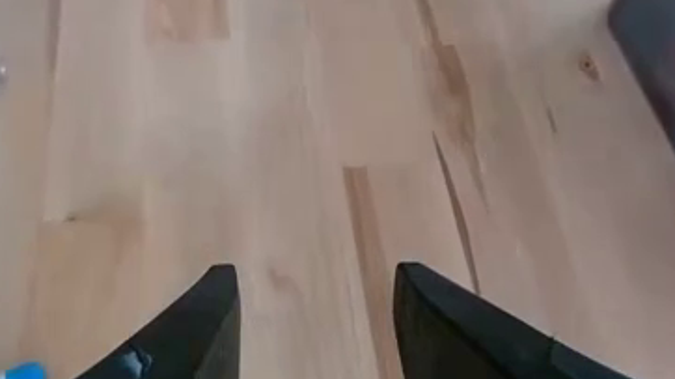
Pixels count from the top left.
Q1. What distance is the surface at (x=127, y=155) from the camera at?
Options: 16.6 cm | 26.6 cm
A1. 26.6 cm

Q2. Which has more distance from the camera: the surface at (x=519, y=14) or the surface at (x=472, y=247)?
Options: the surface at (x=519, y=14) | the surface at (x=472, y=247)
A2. the surface at (x=519, y=14)

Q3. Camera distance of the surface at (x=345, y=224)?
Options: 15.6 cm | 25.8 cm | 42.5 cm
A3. 25.8 cm

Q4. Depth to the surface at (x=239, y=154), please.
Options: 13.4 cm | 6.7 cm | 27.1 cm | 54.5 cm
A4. 27.1 cm

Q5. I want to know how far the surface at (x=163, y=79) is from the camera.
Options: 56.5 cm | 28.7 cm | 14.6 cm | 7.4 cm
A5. 28.7 cm

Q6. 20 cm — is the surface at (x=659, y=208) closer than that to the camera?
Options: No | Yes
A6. No

